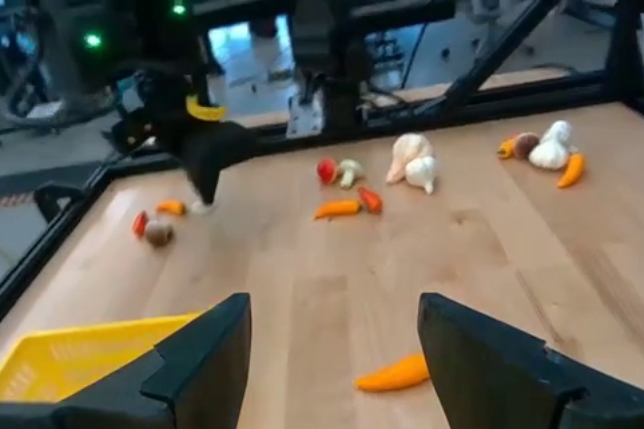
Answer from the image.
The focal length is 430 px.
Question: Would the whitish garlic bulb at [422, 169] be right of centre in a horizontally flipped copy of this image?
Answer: No.

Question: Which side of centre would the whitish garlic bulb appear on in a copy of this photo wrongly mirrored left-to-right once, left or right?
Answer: Left.

